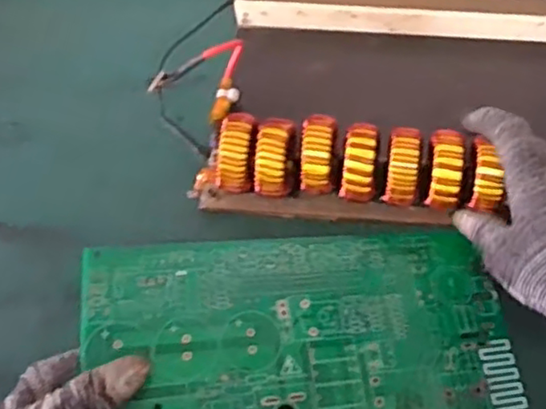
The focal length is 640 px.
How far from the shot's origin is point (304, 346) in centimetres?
37.7

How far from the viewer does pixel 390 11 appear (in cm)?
50.1

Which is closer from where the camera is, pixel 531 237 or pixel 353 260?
pixel 531 237

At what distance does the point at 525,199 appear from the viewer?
1.173 ft

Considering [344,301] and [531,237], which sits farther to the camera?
[344,301]

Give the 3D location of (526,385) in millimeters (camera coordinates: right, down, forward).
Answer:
(158, 112, 387)

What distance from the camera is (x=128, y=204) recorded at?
1.554 feet

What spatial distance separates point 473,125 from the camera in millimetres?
400

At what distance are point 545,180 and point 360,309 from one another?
0.443 feet

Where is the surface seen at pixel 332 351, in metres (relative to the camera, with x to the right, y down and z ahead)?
(0.037, 0.086, 0.377)

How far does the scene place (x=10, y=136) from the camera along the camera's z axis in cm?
51.0

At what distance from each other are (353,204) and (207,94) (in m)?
0.150

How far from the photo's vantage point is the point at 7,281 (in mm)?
456

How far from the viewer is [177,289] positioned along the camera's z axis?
0.382m

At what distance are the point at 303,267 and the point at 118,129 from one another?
19.7 cm

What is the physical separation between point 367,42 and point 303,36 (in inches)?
2.05

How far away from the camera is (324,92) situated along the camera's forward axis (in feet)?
1.554

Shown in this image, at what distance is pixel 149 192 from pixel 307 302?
15.3 centimetres

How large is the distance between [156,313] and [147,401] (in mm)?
48

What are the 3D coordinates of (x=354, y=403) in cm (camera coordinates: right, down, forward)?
(4.8, 11.2, 36.4)
